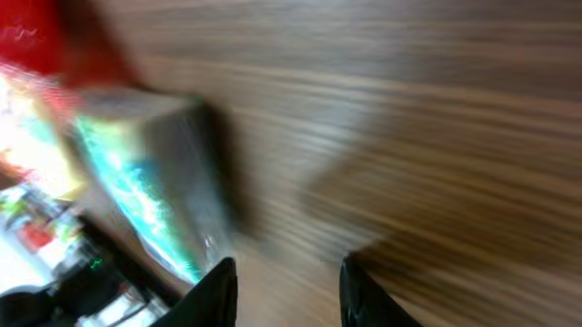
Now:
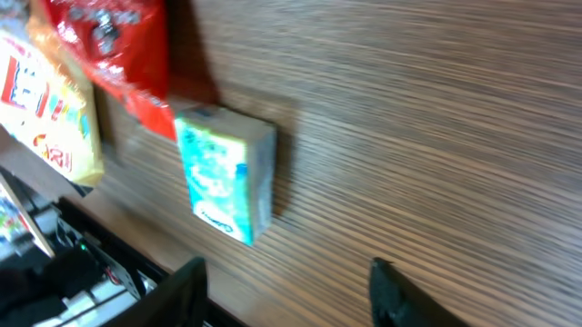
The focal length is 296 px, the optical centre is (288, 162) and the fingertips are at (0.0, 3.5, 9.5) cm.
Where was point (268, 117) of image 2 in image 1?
[186, 87]
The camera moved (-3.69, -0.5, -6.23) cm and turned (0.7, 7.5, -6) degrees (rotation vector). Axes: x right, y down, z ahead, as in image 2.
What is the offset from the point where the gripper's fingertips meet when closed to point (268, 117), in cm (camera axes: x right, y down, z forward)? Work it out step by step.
Match in image 1: (186, 87)
Lens distortion: small
Corrected for the turn = (186, 87) rotated by (-0.7, -7.5, 6) degrees = (150, 74)
Disparity in x = 150 - 268 = -118 px
Pixels from centre = 150 - 288 = -138 px
Depth = (focal length · move right - pixels from centre · move ahead) / disparity = (296 · (-3.69) - (-138) · (-6.23)) / (-118) = (-1092.24 - 859.74) / (-118) = -1951.98 / (-118) = 16.5 cm
Right of the camera = (x - centre x) · depth / focal length = (268 - 288) · 16.5 / 296 = -1.1 cm
Down from the camera = (y - centre y) · depth / focal length = (117 - 162) · 16.5 / 296 = -2.5 cm
From the fingertips = (right, down, depth) - fingertips = (-1.1, -2.5, 16.5) - (0.0, 3.5, 9.5) = (-1.1, -6.0, 7.0) cm
Between the fingers? no
